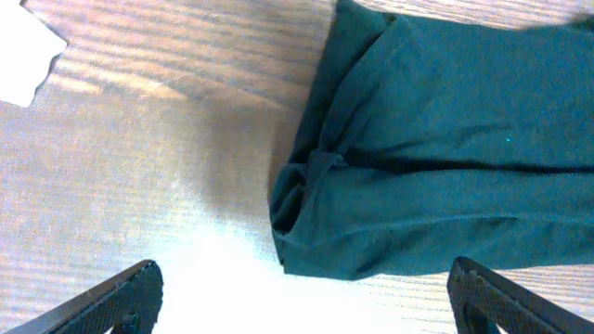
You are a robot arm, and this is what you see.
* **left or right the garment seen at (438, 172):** Right.
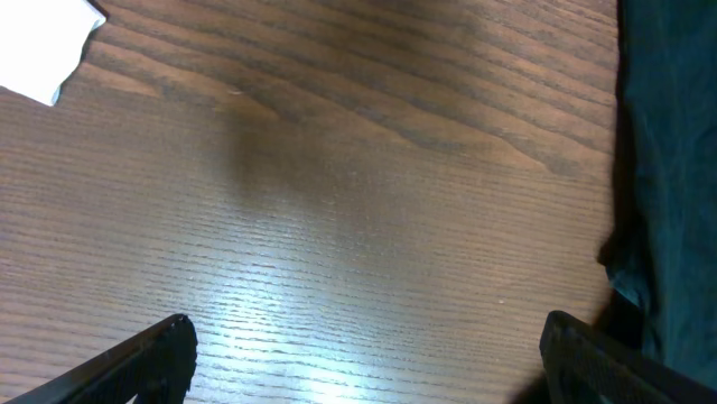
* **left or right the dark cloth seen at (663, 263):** Right.
